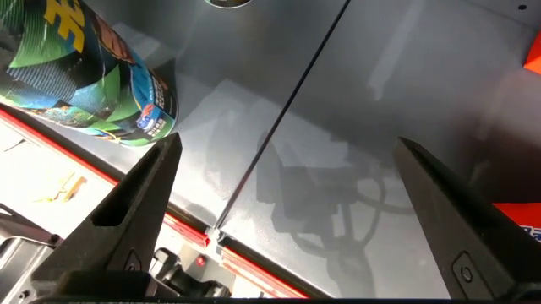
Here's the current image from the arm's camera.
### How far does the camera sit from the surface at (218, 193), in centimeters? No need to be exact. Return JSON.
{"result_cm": 25}

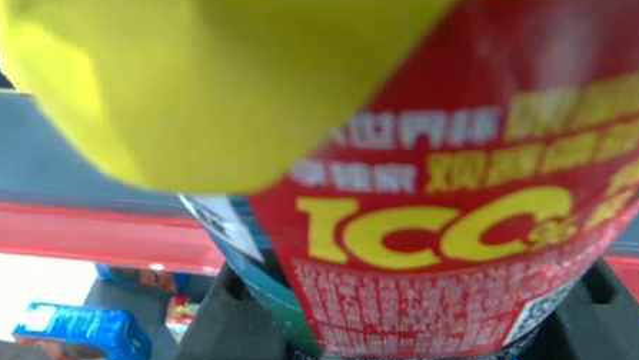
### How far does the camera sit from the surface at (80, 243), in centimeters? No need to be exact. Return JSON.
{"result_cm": 34}

